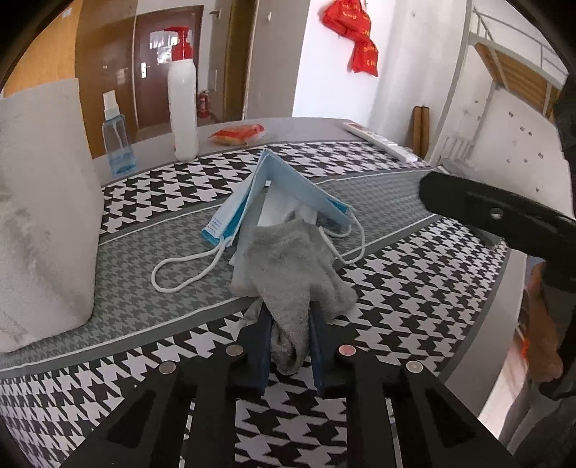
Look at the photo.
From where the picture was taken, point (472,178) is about 1.08 metres away.
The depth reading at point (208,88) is 2.60 metres.
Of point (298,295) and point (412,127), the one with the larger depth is point (412,127).
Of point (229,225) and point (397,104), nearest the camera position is point (229,225).
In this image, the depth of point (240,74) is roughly 1.93 metres.
